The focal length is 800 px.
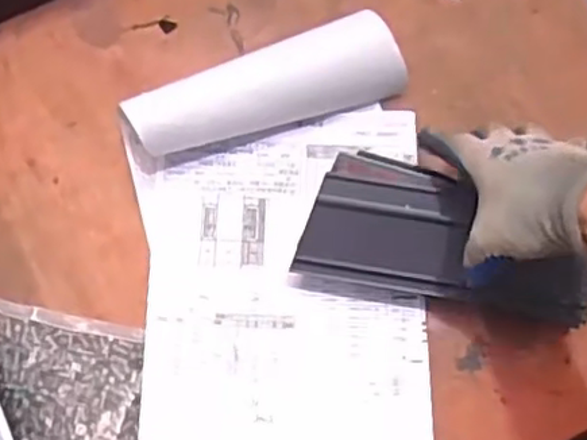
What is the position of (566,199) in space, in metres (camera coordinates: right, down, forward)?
(0.150, -0.011, 0.442)

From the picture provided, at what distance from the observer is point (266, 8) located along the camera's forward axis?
0.682 metres

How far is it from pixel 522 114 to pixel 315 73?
0.594 ft

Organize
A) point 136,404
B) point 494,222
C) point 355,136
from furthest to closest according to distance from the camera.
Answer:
point 355,136 → point 136,404 → point 494,222

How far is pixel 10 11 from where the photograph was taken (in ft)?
2.202

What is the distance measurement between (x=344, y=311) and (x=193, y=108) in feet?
0.633

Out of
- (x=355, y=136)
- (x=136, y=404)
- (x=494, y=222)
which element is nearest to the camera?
(x=494, y=222)

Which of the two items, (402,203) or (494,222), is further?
(402,203)

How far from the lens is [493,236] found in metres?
0.491

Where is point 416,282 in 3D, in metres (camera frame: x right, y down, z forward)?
(0.091, 0.047, 0.597)

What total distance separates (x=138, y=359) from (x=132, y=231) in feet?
0.333

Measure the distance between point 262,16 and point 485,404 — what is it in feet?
1.187

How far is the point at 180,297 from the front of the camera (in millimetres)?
618

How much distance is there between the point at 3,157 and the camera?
0.648 metres

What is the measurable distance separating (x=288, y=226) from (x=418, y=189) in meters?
0.109

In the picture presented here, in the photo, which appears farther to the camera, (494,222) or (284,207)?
(284,207)

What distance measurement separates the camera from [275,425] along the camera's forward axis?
0.591m

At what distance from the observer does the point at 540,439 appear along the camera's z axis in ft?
1.959

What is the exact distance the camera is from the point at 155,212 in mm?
637

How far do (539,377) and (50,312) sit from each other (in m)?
0.375

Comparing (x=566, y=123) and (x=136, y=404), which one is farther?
(x=566, y=123)

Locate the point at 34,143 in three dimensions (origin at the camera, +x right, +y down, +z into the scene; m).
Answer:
(-0.210, -0.062, 0.651)

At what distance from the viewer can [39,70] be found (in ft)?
2.176
